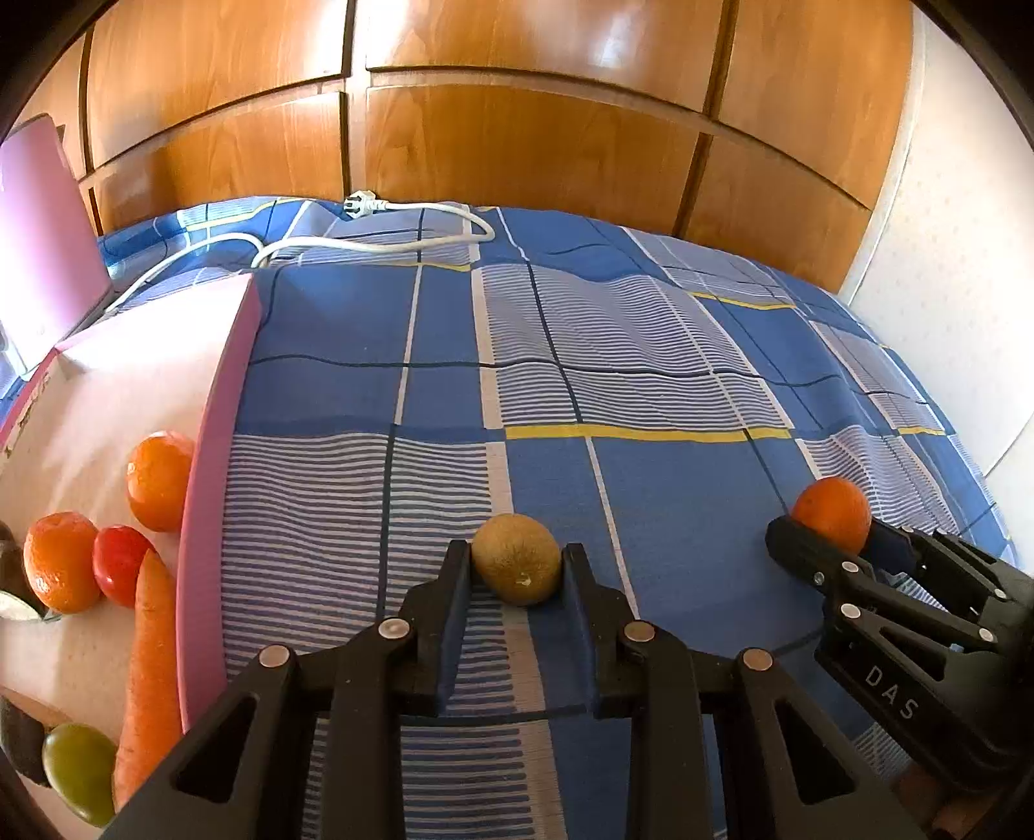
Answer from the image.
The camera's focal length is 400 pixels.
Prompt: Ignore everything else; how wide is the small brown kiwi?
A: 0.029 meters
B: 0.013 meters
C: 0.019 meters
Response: A

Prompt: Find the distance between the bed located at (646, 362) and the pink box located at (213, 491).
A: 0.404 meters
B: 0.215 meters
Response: B

